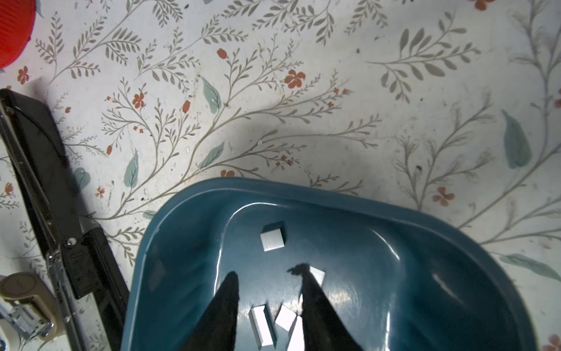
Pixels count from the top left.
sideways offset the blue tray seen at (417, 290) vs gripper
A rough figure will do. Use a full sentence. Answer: The lateral move that lines the hand up with the blue tray seen at (417, 290) is 10cm right.
